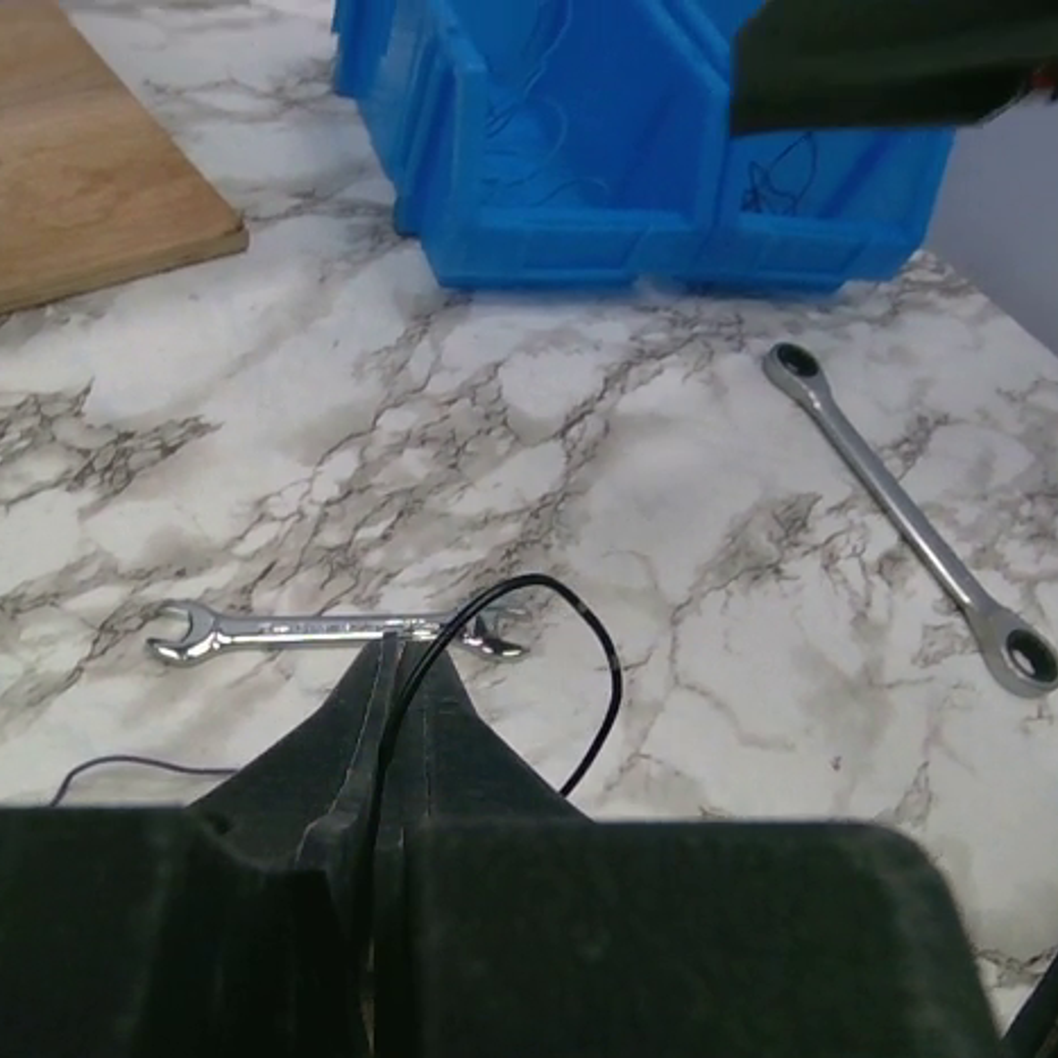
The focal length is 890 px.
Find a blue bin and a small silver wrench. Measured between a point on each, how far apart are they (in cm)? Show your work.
Blue bin: pixel (553, 146), depth ≈ 57.6 cm
Small silver wrench: pixel (1020, 658), depth ≈ 43.5 cm
Gap in the image plane ≈ 38.3 cm
Depth gap = 57.6 - 43.5 = 14.1 cm
Distance = √(gap in the image plane² + depth gap²) = √(38.3² + 14.1²) = 40.8 cm
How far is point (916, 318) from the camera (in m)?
0.59
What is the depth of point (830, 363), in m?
0.54
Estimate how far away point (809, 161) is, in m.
0.60
